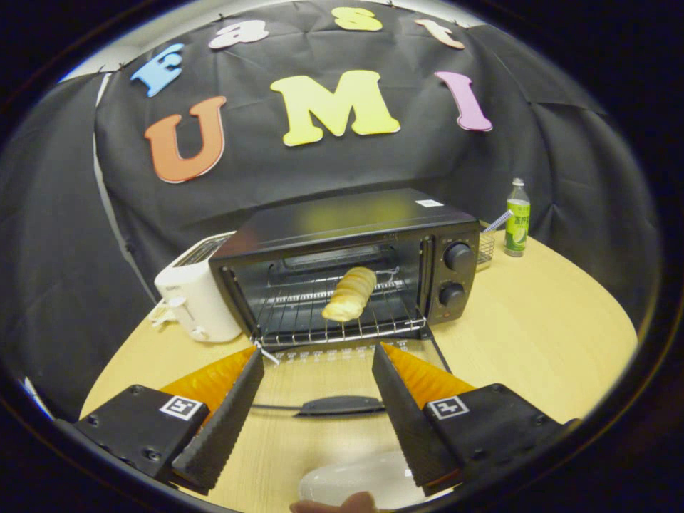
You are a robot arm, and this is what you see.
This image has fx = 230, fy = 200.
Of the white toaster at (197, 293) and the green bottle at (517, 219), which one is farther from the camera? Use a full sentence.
Of the pair the green bottle at (517, 219) and the white toaster at (197, 293), the one farther out is the green bottle.
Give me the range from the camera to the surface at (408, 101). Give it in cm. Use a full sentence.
In this image, the depth of the surface at (408, 101) is roughly 56.0cm.
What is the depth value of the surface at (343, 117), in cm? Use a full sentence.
In this image, the depth of the surface at (343, 117) is roughly 56.8cm.
